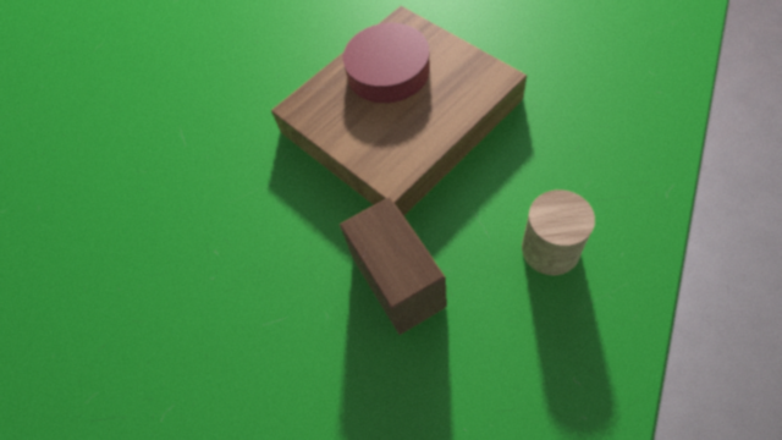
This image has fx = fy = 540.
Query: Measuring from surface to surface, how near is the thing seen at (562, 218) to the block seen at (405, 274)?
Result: 4.7 centimetres
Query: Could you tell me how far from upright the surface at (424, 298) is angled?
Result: 0°
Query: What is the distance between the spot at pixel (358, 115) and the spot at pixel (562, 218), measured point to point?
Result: 12.7 centimetres
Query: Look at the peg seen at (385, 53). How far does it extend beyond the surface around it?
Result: 1.4 centimetres
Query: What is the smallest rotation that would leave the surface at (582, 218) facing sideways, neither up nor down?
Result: 90°
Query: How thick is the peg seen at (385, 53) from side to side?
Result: 4.9 centimetres
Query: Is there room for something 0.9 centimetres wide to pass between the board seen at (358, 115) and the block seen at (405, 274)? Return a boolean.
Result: false
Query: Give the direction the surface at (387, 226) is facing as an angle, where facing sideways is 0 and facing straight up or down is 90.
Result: 90°
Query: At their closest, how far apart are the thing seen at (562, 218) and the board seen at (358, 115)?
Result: 5.6 centimetres
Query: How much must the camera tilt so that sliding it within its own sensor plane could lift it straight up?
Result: 60°
